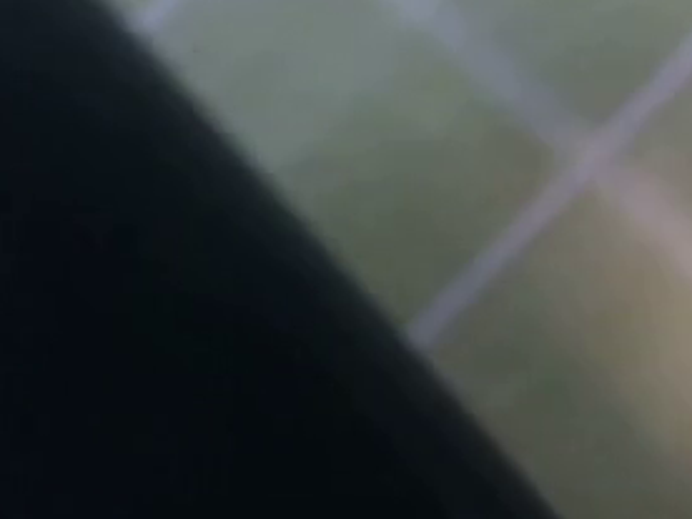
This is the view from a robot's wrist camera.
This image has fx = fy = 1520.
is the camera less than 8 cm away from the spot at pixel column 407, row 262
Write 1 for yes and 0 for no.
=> 0
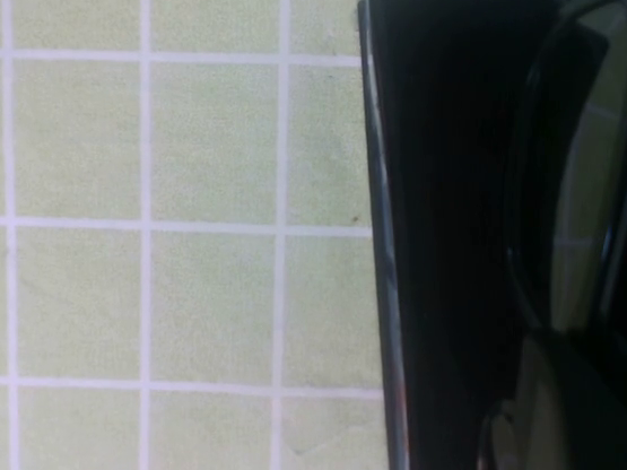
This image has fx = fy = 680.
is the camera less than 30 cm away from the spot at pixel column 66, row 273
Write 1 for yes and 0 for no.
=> 1
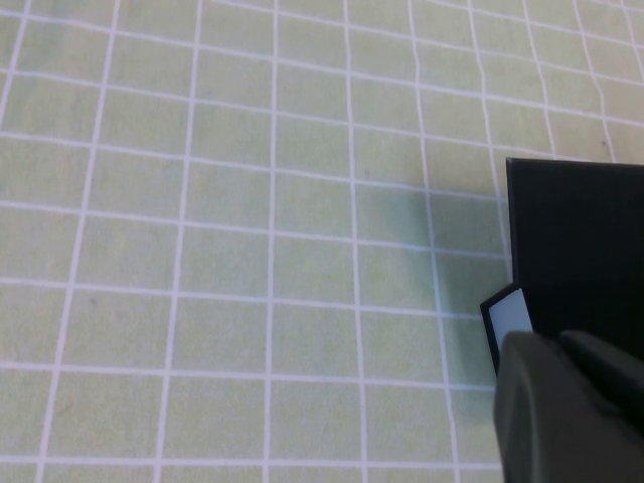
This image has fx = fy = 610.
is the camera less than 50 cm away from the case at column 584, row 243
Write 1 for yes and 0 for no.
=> 1
